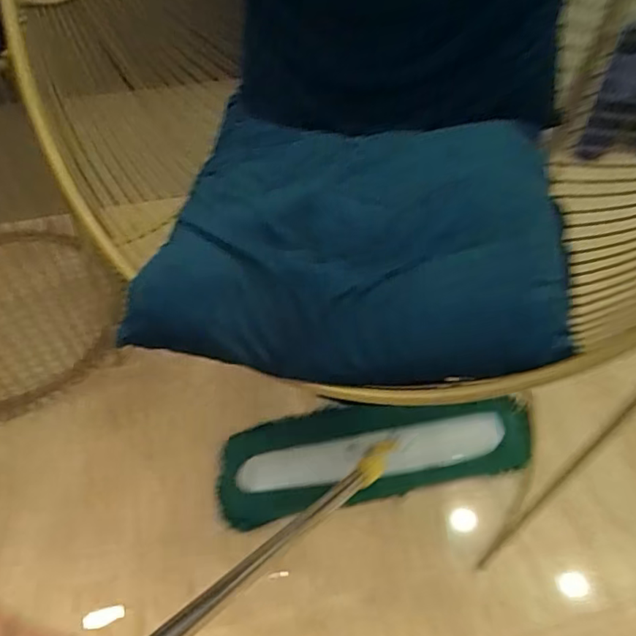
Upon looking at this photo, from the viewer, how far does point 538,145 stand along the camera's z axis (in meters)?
0.676

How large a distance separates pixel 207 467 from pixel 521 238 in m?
0.571

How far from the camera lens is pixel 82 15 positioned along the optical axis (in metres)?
0.622

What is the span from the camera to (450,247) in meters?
0.541

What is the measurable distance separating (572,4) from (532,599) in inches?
29.38

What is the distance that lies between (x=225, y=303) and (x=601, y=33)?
0.526 metres

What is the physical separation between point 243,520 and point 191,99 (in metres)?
0.586

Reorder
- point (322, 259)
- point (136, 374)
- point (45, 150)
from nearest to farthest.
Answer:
point (322, 259), point (45, 150), point (136, 374)

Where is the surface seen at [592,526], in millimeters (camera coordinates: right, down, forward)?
(400, 304, 815)

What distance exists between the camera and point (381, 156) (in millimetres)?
632

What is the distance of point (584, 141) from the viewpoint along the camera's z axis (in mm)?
650

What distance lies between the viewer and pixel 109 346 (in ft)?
3.229

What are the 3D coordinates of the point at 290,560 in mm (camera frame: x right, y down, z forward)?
(-37, 324, 746)

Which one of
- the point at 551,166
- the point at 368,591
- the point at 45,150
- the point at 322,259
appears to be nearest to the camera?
the point at 322,259

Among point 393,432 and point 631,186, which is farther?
point 393,432

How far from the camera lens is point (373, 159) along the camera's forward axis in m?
0.621

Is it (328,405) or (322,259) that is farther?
(328,405)

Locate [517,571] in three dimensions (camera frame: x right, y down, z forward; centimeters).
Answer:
(27.4, 34.8, 76.8)

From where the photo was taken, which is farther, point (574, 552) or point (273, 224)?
point (574, 552)

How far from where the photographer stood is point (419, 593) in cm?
74.2

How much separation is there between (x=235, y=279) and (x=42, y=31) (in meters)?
0.386

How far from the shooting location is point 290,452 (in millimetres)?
845

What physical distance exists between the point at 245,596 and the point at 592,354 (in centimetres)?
53.2
